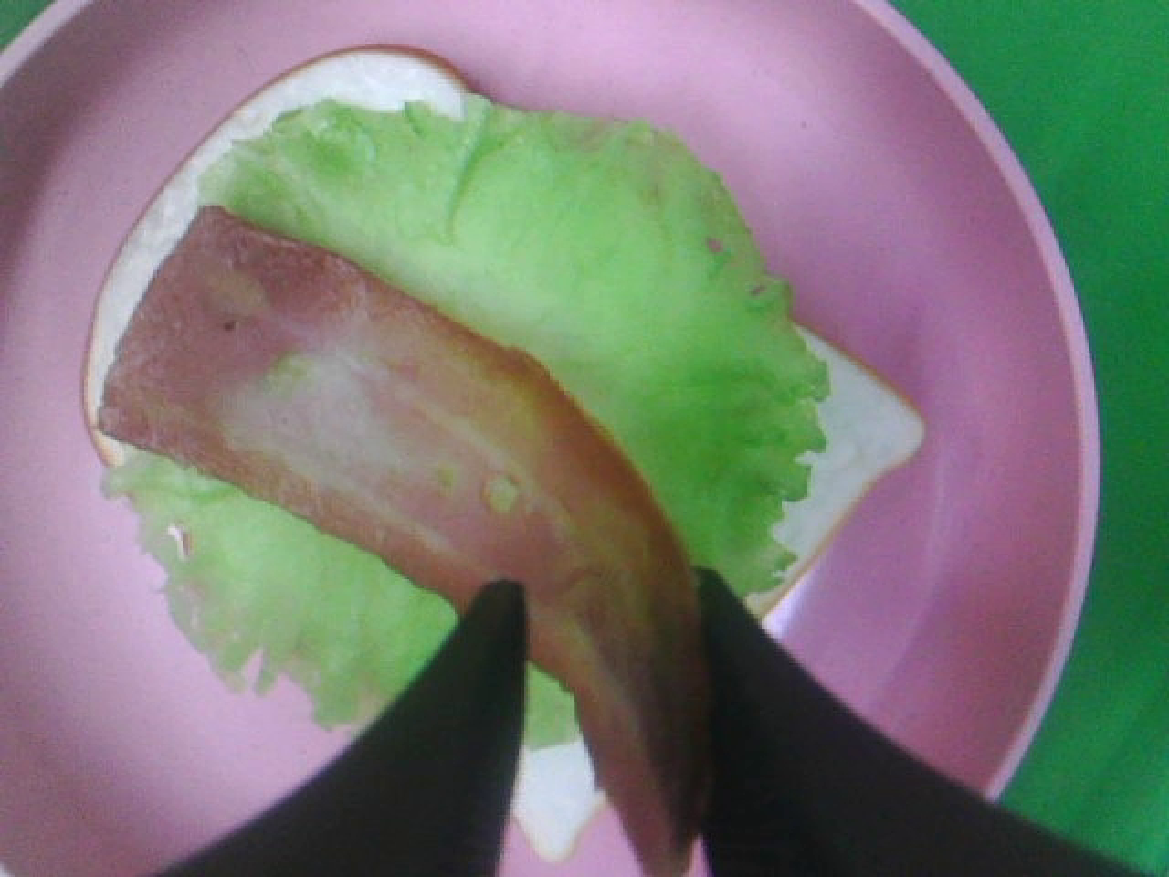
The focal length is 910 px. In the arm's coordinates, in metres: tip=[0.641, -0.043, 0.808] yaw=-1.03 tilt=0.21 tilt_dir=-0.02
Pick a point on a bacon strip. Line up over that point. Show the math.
Bacon strip: at (289, 375)
Spot straight below the gripper: (586, 642)
Error right in the image ~ -0.041 m
Error up in the image ~ 0.031 m
Image right, in the arm's axes = (cos(yaw), sin(yaw)) = (cos(-1.03), sin(-1.03)) = (0.515, -0.857)
Image up, in the arm's axes = (-sin(yaw), cos(yaw)) = (0.857, 0.515)
Move = error right * image right + error up * image up = -0.041 * (0.515, -0.857) + 0.031 * (0.857, 0.515) = (0.005, 0.051) m
New position = tip + move = (0.641, -0.043) + (0.005, 0.051) = (0.646, 0.008) m
Length of the move = sqrt(0.005**2 + 0.051**2) = 0.051 m
Lined up before moving (within 0.02 m)? 0.051 >= 0.02, so no
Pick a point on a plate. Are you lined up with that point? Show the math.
Plate: at (886, 196)
Spot straight below the gripper: (586, 642)
Error right in the image ~ 0.066 m
Error up in the image ~ 0.061 m
Image right, in the arm's axes = (cos(yaw), sin(yaw)) = (cos(-1.03), sin(-1.03)) = (0.515, -0.857)
Image up, in the arm's axes = (-sin(yaw), cos(yaw)) = (0.857, 0.515)
Move = error right * image right + error up * image up = 0.066 * (0.515, -0.857) + 0.061 * (0.857, 0.515) = (0.086, -0.025) m
New position = tip + move = (0.641, -0.043) + (0.086, -0.025) = (0.727, -0.068) m
Length of the move = sqrt(0.086**2 + (-0.025)**2) = 0.090 m
Lined up (within 0.02 m)? 0.090 >= 0.02, so no
